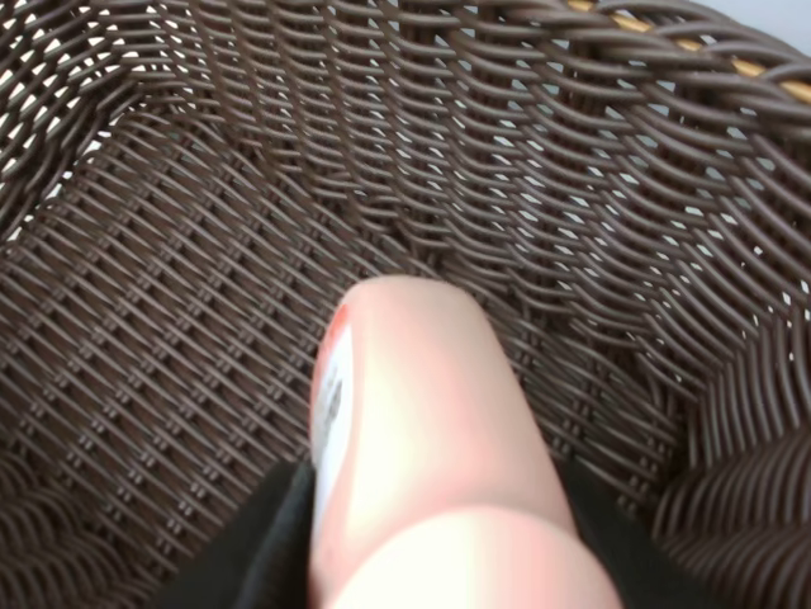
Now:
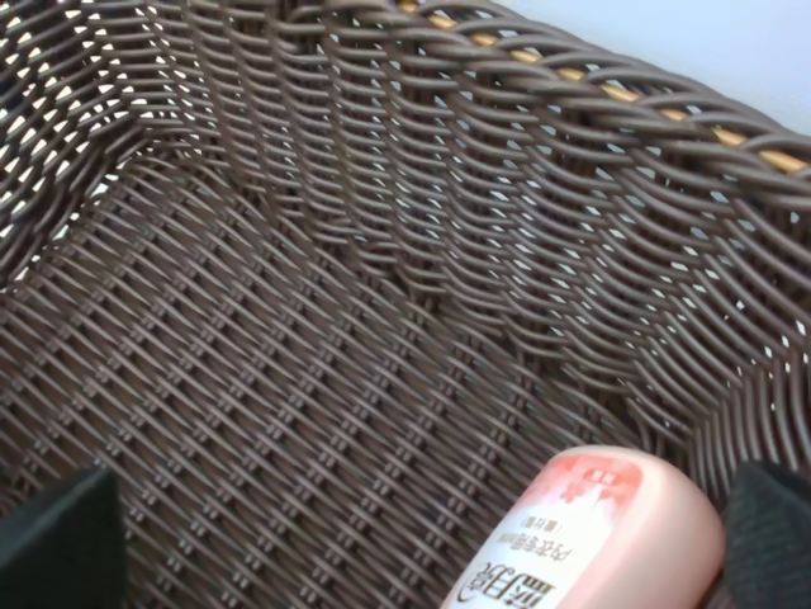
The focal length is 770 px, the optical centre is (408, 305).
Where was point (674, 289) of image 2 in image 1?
[688, 236]
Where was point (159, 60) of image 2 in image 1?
[149, 9]
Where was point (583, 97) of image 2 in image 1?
[592, 27]
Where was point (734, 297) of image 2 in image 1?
[751, 242]
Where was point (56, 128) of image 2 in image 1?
[45, 83]
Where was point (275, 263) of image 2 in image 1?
[273, 220]
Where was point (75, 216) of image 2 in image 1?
[68, 174]
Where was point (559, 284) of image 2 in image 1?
[567, 235]
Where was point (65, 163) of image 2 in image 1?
[55, 119]
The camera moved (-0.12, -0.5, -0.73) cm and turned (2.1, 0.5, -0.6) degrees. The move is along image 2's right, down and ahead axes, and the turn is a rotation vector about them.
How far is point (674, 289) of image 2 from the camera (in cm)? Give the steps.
Match in image 1: (688, 236)
Lens distortion: small
Corrected for the turn = (688, 236) rotated by (-2.1, -0.5, 0.6) degrees = (680, 267)
Disparity in y = 267 − 289 = -22 px
Pixels from centre = 267 − 305 = -38 px
Depth = (focal length × move down − pixels from centre × move ahead) / disparity = (770 × (-0.5) − (-38) × (-0.73)) / (-22) = (-385 − 27.74) / (-22) = -412.74 / (-22) = 18.8 cm
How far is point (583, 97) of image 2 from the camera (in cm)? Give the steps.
Match in image 1: (592, 27)
Lens distortion: small
Corrected for the turn = (592, 27) rotated by (-2.1, -0.5, 0.6) degrees = (585, 61)
Disparity in y = 61 − 97 = -36 px
Pixels from centre = 61 − 305 = -244 px
Depth = (focal length × move down − pixels from centre × move ahead) / disparity = (770 × (-0.5) − (-244) × (-0.73)) / (-36) = (-385 − 178.12) / (-36) = -563.12 / (-36) = 15.6 cm
